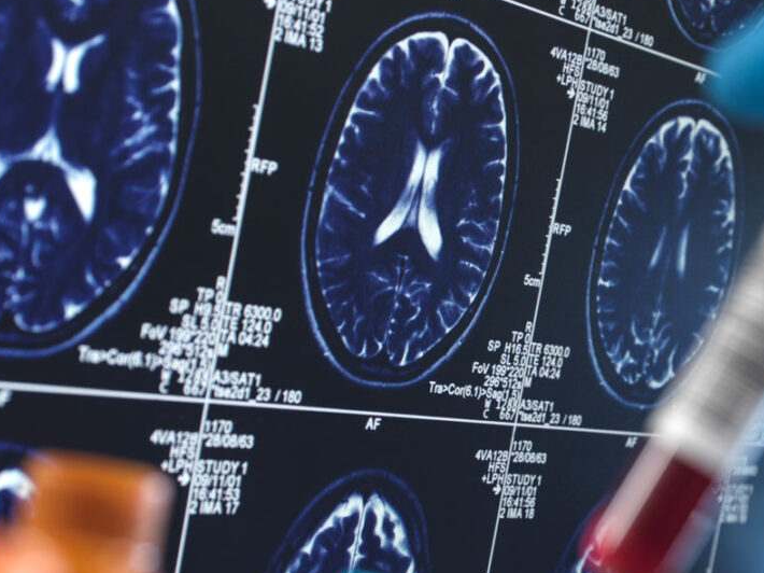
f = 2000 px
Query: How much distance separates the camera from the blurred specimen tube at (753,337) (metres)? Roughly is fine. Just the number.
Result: 0.28
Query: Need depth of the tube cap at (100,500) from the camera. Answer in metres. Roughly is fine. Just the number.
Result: 0.28
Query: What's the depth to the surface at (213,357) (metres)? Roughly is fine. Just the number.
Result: 0.40
